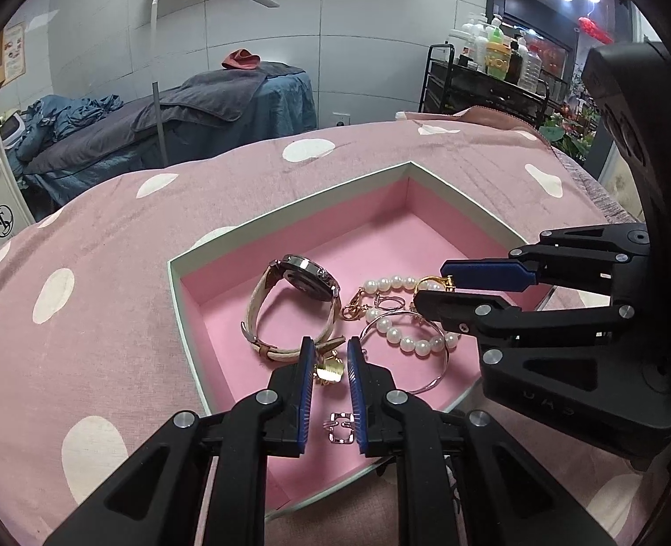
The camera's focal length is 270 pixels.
<question>Find the distance between the spot at (x=450, y=65) and the spot at (x=354, y=358). (in m)</question>
<answer>Best guess: 0.833 m.</answer>
<question>How far into the scene is the spot at (x=450, y=65), counting from the camera? (in m)</question>
<answer>Looks like 0.554 m.</answer>
<question>Next, the distance between the spot at (x=243, y=114) and the spot at (x=377, y=397). (in m)</question>
<answer>I'd say 0.760 m.</answer>
